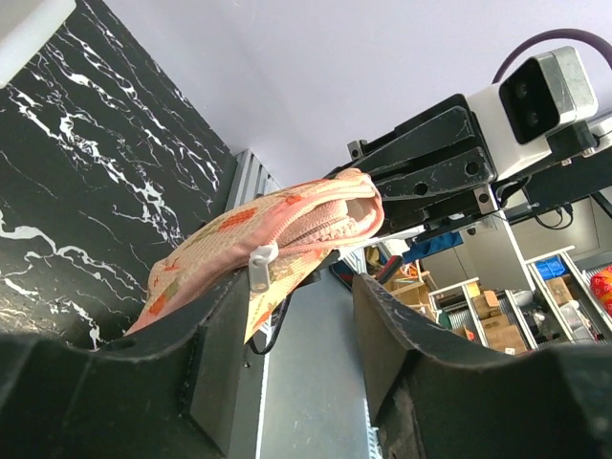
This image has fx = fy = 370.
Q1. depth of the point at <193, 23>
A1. Maybe 60.5 centimeters.

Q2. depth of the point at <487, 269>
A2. Maybe 108.9 centimeters.

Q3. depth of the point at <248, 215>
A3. Maybe 16.3 centimeters.

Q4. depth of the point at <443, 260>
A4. Maybe 427.6 centimeters.

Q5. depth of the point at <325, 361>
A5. Maybe 69.7 centimeters.

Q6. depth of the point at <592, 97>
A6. Maybe 19.6 centimeters.

